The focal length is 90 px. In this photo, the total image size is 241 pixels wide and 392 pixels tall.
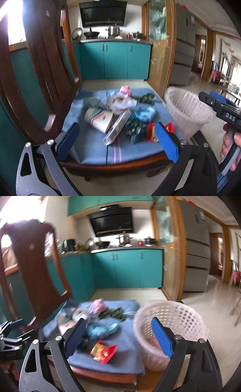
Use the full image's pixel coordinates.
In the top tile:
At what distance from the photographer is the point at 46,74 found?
186 mm

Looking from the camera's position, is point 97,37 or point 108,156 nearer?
point 108,156

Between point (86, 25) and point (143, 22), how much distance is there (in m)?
1.25

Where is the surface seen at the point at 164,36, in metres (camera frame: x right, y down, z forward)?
(0.715, -0.917, 1.033)

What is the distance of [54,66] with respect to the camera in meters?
0.23

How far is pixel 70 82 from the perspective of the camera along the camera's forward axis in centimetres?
33.9

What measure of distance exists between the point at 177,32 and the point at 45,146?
2.01m

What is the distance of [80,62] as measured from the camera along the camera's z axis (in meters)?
1.41

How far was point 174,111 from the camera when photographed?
1.022 ft

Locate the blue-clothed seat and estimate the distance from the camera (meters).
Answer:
(96,149), 0.229 meters

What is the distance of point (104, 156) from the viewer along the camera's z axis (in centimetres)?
20.3

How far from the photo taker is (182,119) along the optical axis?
0.916ft

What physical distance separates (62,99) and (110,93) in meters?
0.26

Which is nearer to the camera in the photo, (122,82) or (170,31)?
(170,31)

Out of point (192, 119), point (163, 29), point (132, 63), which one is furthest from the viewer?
point (132, 63)

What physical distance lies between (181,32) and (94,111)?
6.564 feet

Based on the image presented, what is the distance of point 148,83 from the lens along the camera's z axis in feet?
5.71

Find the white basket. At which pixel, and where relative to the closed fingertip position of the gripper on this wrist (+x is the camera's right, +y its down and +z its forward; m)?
(187, 111), offset (0.445, 0.058, 0.327)

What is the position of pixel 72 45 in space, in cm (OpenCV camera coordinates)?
(-21.8, -25.3, 36.7)
